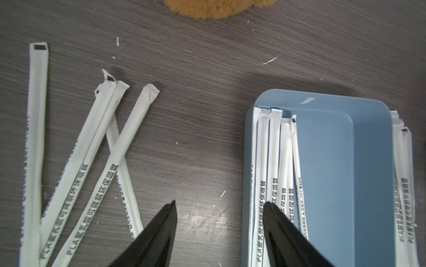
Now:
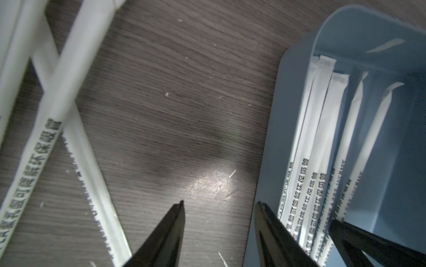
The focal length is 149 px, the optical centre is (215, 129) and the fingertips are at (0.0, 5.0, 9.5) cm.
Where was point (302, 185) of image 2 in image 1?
[276, 199]
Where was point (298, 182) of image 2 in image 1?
[273, 196]
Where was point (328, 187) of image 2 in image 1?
[297, 200]
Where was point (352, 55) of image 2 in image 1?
[293, 106]
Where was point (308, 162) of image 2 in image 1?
[277, 180]
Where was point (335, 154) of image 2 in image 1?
[294, 173]
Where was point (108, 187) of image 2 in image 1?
[139, 208]
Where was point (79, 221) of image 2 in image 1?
[119, 234]
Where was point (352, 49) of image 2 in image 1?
[289, 103]
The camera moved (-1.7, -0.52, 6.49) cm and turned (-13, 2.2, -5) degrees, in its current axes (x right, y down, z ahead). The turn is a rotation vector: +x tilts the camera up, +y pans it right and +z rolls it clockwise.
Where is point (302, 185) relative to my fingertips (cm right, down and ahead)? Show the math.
In image 1: (276, 199)
Lens distortion: small
Without the rotation = (276, 199) rotated by (13, -2.2, 5) degrees = (261, 165)
Disparity in x = 261 − 302 = -41 px
Pixels from centre = 261 − 215 = 46 px
Depth = (focal length × move right − pixels from centre × move ahead) ÷ disparity = (149 × (-1.7) − 46 × 6.49) ÷ (-41) = (-253.3 − 298.54) ÷ (-41) = -551.84 ÷ (-41) = 13.5 cm
Right of the camera ≈ 7.9 cm
Down from the camera ≈ 4.8 cm
From the fingertips = (right, down, depth) − fingertips = (7.9, 4.8, 13.5) − (0.0, 5.0, 9.5) = (7.9, -0.2, 4.0) cm
Between the fingers? no
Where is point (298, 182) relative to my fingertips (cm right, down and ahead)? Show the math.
In image 1: (273, 196)
Lens distortion: small
Without the rotation = (273, 196) rotated by (13, -2.2, 5) degrees = (258, 162)
Disparity in x = 258 − 298 = -40 px
Pixels from centre = 258 − 215 = 43 px
Depth = (focal length × move right − pixels from centre × move ahead) ÷ disparity = (149 × (-1.7) − 43 × 6.49) ÷ (-40) = (-253.3 − 279.07) ÷ (-40) = -532.37 ÷ (-40) = 13.3 cm
Right of the camera ≈ 7.4 cm
Down from the camera ≈ 4.4 cm
From the fingertips = (right, down, depth) − fingertips = (7.4, 4.4, 13.3) − (0.0, 5.0, 9.5) = (7.4, -0.6, 3.8) cm
Between the fingers? no
